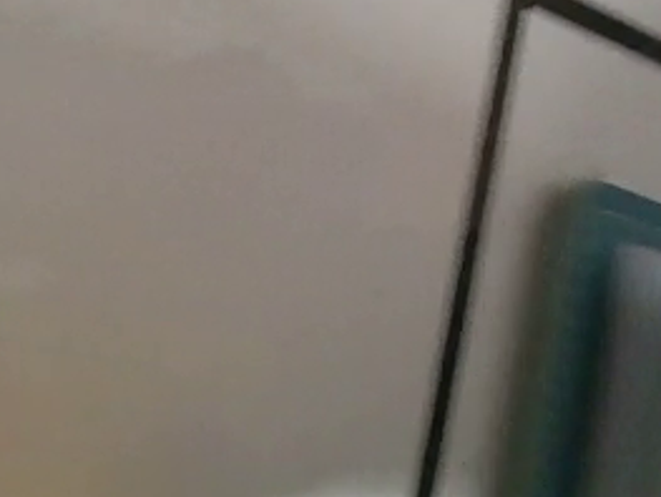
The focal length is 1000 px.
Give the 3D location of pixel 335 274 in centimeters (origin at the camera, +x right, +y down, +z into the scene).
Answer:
(0.0, 0.3, 10.5)

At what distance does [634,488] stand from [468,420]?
0.025m

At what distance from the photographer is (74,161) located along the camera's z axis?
0.283ft

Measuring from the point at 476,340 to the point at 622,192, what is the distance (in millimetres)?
30

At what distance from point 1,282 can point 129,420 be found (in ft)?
0.060

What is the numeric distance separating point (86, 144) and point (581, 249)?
67mm

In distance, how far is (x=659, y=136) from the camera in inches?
5.40

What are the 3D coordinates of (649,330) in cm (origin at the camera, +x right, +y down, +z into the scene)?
(4.1, 1.0, 12.8)

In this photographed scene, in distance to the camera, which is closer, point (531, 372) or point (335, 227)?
point (335, 227)

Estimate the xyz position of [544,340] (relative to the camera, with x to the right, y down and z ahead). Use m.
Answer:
(0.027, 0.012, 0.127)

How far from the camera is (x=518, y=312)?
12.4 cm

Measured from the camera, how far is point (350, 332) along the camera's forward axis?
107 millimetres

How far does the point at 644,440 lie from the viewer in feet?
0.415

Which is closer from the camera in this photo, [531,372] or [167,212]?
[167,212]

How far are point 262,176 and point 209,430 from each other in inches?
1.00

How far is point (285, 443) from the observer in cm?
10.4

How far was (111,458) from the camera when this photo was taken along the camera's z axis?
9.2cm

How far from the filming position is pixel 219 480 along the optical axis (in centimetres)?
9.9

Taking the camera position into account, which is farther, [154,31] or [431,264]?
[431,264]

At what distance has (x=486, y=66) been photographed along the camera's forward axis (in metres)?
0.116

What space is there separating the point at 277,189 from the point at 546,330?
0.149ft
